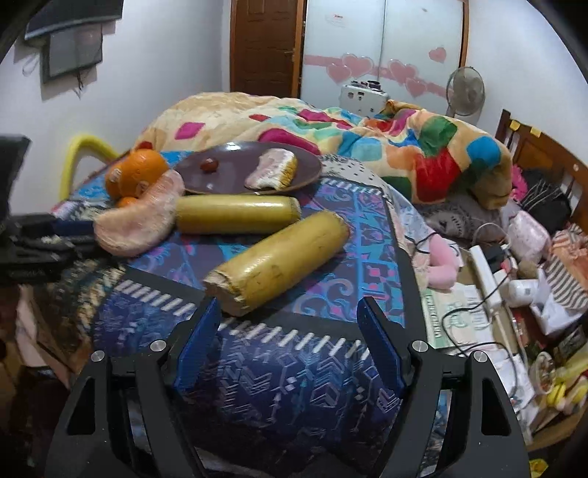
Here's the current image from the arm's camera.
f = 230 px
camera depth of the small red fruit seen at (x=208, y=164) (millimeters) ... 278
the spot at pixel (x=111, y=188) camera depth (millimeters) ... 220
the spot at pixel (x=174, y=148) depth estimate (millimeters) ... 574
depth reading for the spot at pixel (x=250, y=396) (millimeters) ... 103
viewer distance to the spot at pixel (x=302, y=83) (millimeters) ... 1680
